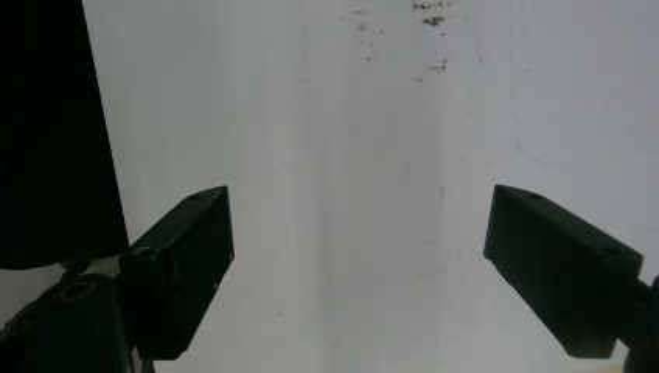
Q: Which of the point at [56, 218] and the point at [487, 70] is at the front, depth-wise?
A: point at [487, 70]
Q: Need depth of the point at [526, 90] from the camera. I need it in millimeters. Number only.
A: 262
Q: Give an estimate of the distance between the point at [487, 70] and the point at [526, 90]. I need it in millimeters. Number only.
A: 37
